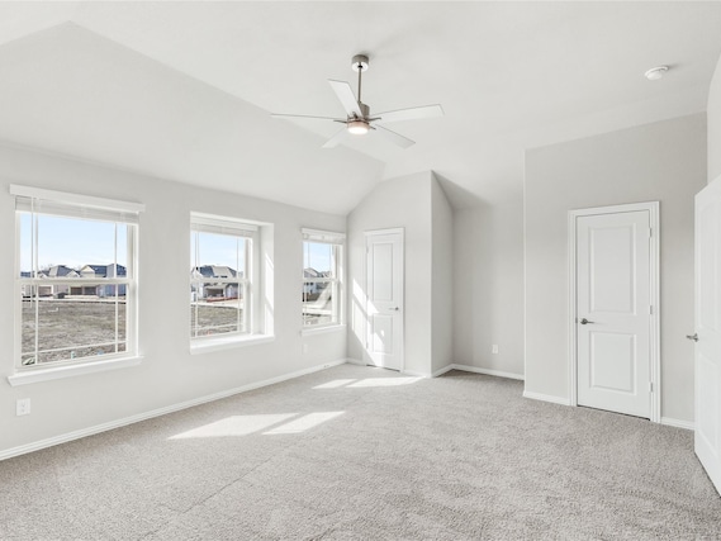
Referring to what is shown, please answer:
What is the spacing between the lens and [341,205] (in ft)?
19.4

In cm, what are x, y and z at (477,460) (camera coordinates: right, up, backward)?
(87, -143, -296)

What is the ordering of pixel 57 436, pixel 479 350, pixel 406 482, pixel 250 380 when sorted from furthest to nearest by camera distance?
pixel 479 350 > pixel 250 380 > pixel 57 436 > pixel 406 482

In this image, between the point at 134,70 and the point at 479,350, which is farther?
the point at 479,350

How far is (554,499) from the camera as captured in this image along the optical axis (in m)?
2.46

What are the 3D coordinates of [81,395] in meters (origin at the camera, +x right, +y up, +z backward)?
(-2.38, -1.07, -3.31)

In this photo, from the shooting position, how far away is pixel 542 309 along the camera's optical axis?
438cm

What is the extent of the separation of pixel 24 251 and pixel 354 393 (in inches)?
135

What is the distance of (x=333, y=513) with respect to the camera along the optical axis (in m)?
2.29

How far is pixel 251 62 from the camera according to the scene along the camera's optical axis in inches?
114

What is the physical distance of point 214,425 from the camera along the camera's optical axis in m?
3.61

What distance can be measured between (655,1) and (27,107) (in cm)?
415

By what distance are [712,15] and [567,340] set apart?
2.89 m

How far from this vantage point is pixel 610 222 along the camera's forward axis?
397 cm

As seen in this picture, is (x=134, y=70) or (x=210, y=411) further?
(x=210, y=411)

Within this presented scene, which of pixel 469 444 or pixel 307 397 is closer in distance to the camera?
pixel 469 444

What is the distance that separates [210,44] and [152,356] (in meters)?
2.84

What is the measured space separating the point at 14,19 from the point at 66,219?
1.67 meters

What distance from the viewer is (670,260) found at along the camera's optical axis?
370 centimetres

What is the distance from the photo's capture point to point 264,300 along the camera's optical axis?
16.9ft

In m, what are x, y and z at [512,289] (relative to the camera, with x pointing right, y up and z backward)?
(2.09, -0.26, -5.46)

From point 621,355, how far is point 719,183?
2.00 meters

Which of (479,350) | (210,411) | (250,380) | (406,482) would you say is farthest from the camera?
(479,350)
